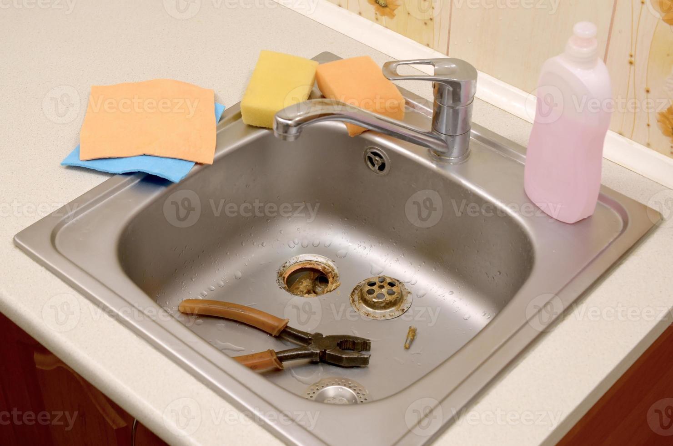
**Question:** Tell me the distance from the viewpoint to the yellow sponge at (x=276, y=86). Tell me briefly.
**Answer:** About 47.8in.

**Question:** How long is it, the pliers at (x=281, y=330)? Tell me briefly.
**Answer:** Probably 8.1in.

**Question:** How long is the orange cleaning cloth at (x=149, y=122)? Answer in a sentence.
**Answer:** I make the orange cleaning cloth at (x=149, y=122) about 5.7in.

